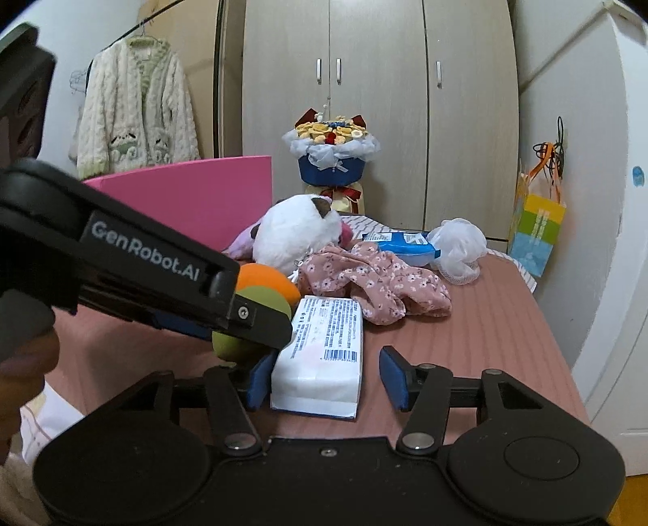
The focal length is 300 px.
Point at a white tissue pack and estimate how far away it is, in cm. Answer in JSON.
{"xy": [318, 371], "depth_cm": 12.2}
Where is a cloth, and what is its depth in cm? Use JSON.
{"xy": [390, 289], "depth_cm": 19.9}
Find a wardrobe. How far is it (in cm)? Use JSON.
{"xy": [428, 73], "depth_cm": 83.1}
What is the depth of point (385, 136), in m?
0.968
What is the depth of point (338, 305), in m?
0.175
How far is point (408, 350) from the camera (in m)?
0.184
